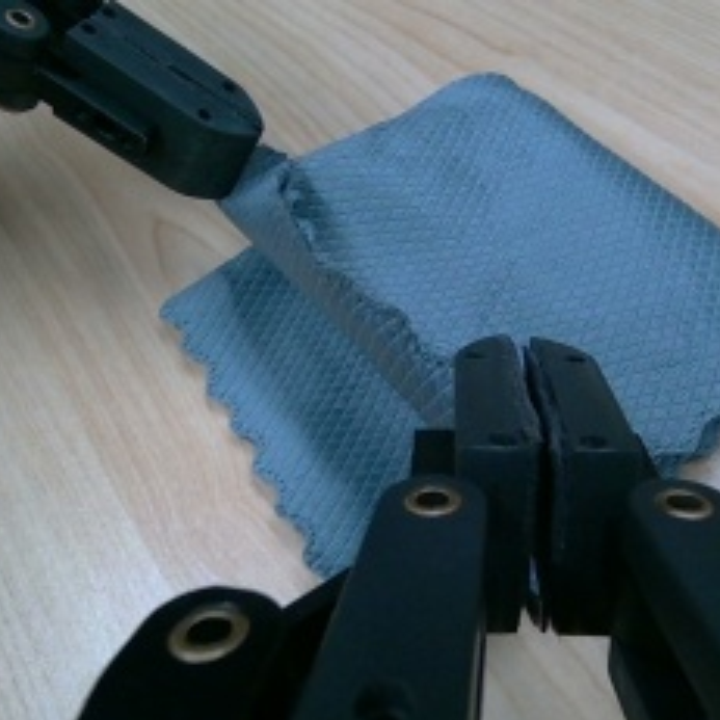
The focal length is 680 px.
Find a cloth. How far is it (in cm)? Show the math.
Position in the image: (462, 225)
Endpoints: (229, 405), (706, 220)
Size in the image = sqrt((706 - 229)^2 + (405 - 220)^2) = 512 px
Actual size ≈ 12.2 cm
Distance from the camera = focal length * actual size / size in the image = 680 * 12.2 / 512 = 16.2 cm
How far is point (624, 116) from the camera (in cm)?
20.9
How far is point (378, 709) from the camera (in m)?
0.05
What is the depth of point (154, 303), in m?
0.19
